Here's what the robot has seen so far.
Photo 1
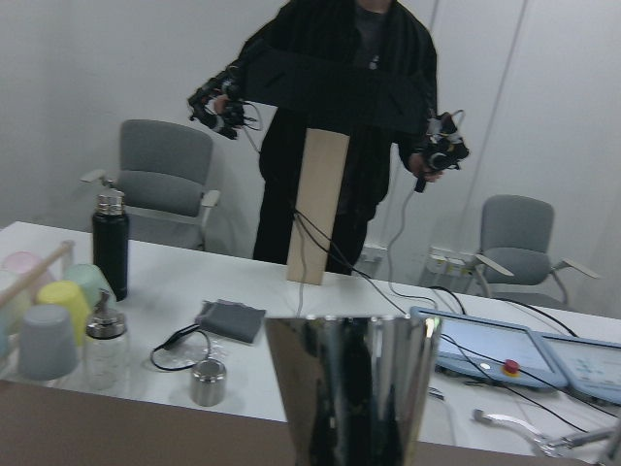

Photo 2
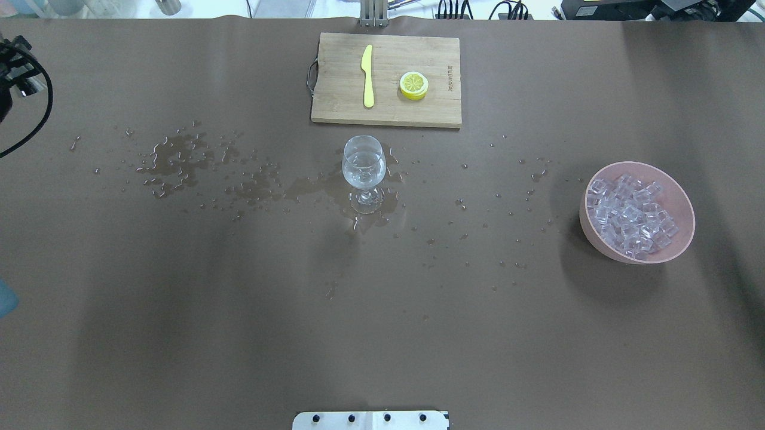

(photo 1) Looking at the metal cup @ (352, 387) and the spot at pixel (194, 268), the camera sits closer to the metal cup @ (352, 387).
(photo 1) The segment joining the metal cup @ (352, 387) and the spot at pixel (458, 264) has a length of 100.4 inches.
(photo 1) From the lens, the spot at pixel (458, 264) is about 102.1 inches away.
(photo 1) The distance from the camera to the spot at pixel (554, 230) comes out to 103.8 inches.
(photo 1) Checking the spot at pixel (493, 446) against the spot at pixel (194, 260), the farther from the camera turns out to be the spot at pixel (194, 260).
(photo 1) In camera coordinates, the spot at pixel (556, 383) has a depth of 35.8 inches.
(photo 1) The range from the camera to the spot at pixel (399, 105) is 40.3 inches.
